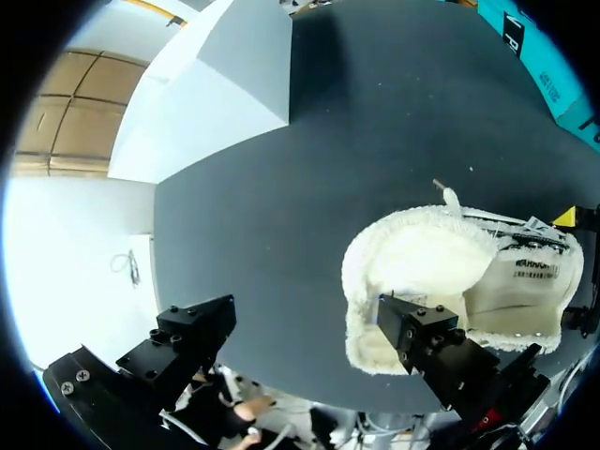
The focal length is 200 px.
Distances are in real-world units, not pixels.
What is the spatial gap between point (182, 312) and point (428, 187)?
0.199 metres

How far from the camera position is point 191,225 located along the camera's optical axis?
0.962 ft

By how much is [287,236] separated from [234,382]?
5.800ft

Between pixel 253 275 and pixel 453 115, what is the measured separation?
29.1 centimetres

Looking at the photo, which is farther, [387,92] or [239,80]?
[387,92]

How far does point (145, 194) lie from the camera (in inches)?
36.19

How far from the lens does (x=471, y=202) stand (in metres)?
0.132

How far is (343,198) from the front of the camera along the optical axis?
0.186 metres

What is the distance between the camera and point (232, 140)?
0.235 metres

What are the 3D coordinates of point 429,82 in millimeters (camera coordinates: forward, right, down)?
(140, 138, -164)

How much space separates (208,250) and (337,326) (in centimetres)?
20.9

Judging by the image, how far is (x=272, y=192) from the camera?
0.221 metres

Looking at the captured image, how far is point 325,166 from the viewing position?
7.63 inches

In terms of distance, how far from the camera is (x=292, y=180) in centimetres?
21.0

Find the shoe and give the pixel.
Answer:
(441,272)

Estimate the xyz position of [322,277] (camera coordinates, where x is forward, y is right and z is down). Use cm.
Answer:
(19.4, 1.7, 4.7)
